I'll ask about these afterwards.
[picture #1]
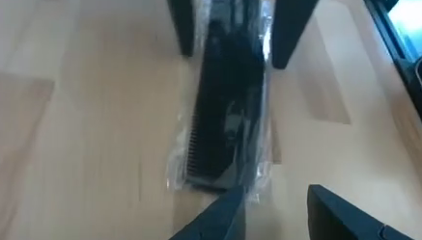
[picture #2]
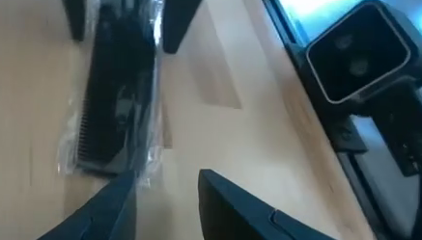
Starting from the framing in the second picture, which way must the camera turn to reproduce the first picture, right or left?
left
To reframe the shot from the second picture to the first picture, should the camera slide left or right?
left
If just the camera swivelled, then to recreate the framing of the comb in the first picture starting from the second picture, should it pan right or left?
left
